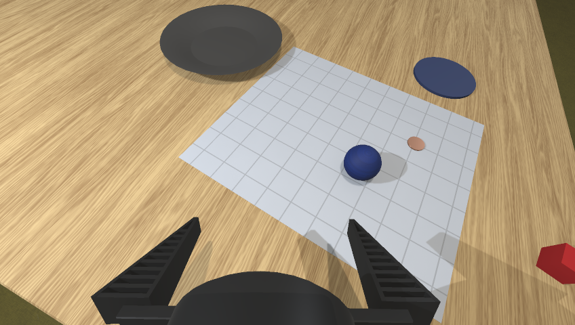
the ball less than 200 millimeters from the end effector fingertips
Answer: Yep
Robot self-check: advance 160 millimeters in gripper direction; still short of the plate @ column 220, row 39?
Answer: Yep
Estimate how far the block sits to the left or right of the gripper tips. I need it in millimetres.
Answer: 254 to the right
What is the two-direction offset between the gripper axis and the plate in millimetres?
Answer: 104 to the left, then 128 up
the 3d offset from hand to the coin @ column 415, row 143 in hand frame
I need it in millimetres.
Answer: 171 to the right, then 4 up, then 150 forward
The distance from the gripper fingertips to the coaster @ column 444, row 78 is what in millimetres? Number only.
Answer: 365
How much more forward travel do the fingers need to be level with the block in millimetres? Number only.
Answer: 25
